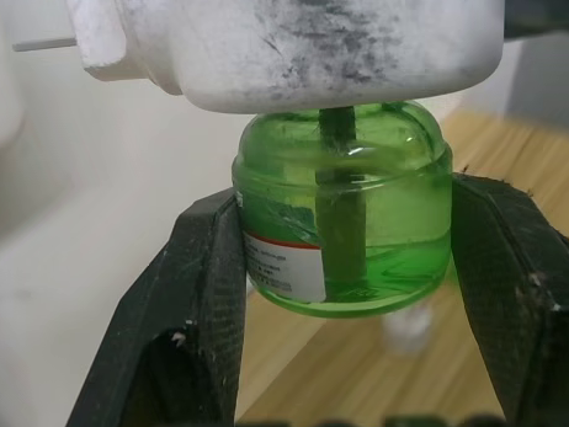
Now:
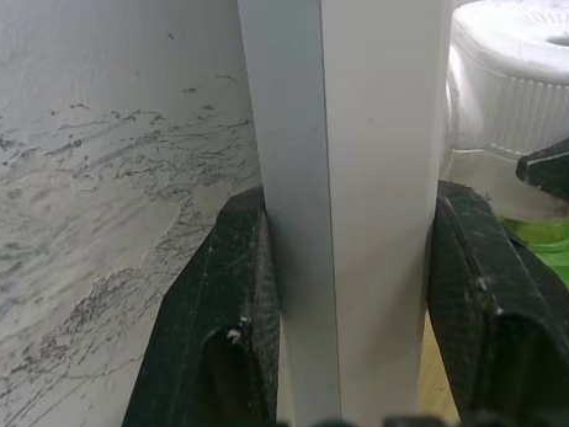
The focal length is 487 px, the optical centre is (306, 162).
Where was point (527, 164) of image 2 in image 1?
moved
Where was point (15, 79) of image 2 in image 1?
out of view
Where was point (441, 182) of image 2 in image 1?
moved
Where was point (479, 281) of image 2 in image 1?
on the gripper
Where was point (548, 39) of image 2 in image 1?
out of view
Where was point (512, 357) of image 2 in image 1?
on the gripper
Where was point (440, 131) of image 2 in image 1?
moved
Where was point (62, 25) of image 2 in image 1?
out of view
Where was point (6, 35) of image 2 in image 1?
out of view
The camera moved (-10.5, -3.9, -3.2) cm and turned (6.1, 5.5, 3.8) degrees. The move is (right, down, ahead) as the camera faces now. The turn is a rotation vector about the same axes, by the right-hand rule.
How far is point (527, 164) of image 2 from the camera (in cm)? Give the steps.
In image 1: it moved, so can't triangulate
Depth ≈ 10.2 cm
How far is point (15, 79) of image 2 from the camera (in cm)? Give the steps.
In image 1: out of view, so can't triangulate
Depth ≈ 8.8 cm
